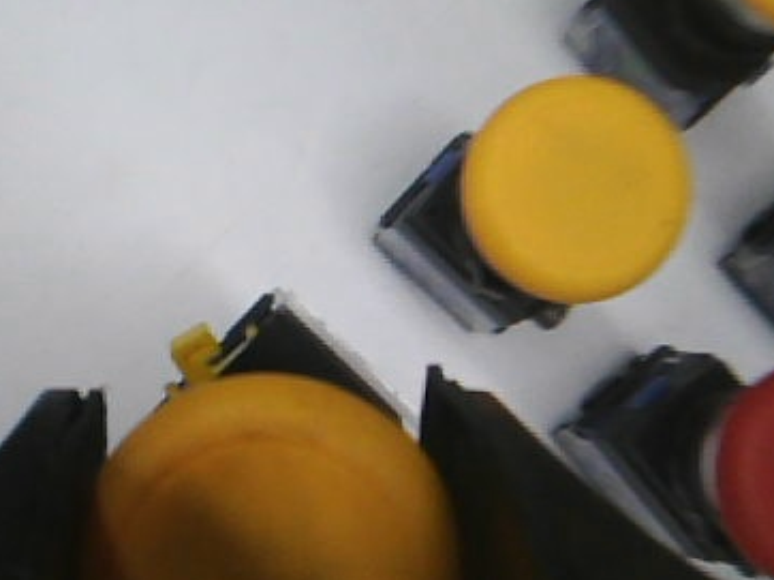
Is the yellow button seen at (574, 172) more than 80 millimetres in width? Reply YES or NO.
NO

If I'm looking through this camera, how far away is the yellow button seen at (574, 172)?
About 176 millimetres

